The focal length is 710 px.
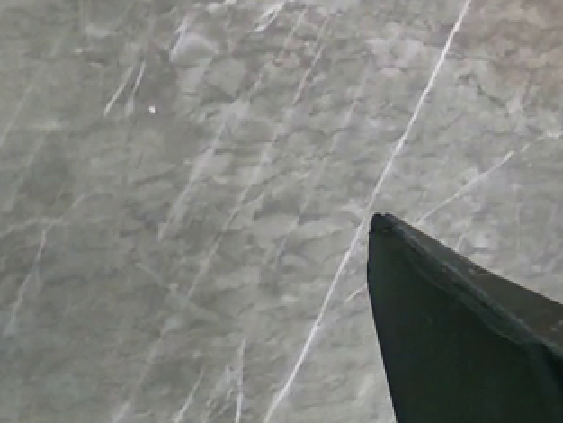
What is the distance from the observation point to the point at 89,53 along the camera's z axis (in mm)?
292

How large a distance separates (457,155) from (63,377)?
25.5cm

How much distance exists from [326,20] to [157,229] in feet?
0.45

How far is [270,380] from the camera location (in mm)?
375

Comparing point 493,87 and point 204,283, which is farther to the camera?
point 493,87

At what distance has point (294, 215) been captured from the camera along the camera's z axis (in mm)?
367

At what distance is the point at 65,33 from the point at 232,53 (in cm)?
8.3

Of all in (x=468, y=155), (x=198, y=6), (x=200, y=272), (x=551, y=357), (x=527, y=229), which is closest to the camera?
(x=551, y=357)

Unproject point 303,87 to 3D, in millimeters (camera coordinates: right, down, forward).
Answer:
(11, -63, 359)

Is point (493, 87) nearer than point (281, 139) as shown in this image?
No

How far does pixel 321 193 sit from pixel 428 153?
7.9 cm

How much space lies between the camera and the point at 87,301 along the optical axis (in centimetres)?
31.0

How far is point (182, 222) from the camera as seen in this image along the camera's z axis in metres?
0.33

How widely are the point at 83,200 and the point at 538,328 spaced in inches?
9.44

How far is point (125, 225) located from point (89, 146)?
1.59 inches

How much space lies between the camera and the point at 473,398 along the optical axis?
0.330 feet

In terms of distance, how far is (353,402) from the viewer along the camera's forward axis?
410mm

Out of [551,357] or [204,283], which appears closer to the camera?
[551,357]

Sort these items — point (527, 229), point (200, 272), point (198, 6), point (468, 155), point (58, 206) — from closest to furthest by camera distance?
point (58, 206) < point (198, 6) < point (200, 272) < point (468, 155) < point (527, 229)

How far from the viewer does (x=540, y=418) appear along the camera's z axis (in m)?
0.08

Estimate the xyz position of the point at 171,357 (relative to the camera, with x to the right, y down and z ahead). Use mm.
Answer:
(-53, 69, 339)

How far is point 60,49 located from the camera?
0.933 feet

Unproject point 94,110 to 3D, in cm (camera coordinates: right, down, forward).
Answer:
(-8.1, -4.4, 29.8)
